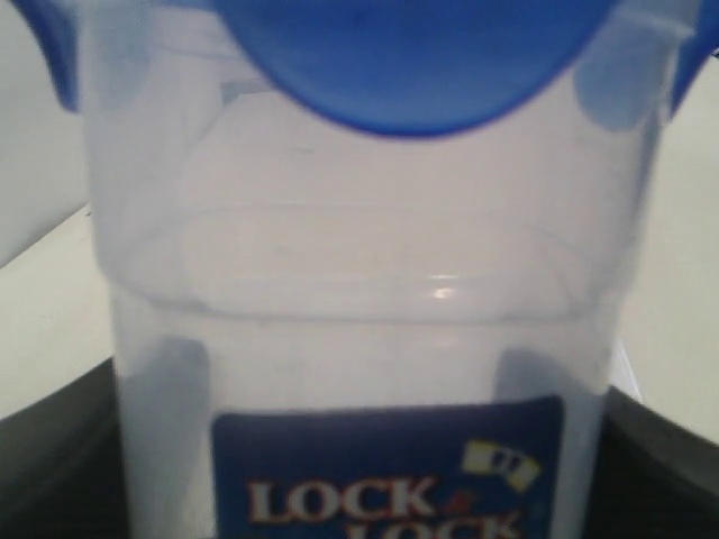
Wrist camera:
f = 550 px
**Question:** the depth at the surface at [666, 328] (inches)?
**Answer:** 11.2 inches

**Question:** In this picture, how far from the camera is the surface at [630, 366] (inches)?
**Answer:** 10.5 inches

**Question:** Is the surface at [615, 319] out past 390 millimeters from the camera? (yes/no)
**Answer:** no

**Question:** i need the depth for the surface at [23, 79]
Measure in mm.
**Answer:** 530 millimeters

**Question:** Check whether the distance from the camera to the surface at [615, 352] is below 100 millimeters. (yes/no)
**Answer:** no

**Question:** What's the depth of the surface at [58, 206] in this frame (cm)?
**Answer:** 56.1 centimeters

